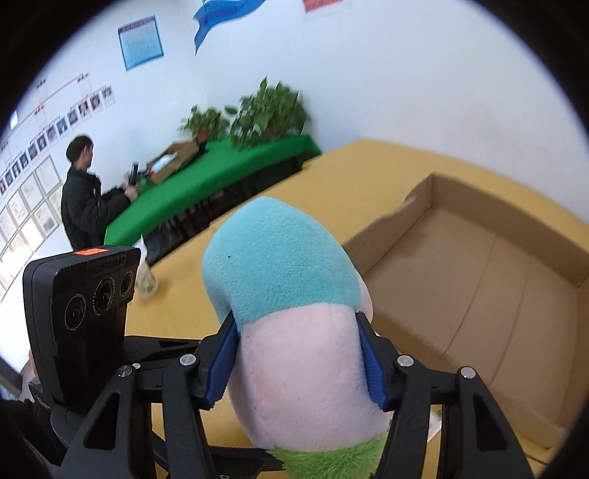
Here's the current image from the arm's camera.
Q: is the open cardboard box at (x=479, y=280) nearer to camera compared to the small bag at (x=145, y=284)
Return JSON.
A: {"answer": true}
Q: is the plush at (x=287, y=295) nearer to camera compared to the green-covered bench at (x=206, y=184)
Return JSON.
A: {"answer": true}
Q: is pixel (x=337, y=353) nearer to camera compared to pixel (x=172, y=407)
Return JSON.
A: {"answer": false}
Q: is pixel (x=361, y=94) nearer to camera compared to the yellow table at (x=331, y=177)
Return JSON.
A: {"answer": false}
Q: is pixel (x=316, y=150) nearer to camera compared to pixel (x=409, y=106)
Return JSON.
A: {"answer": false}
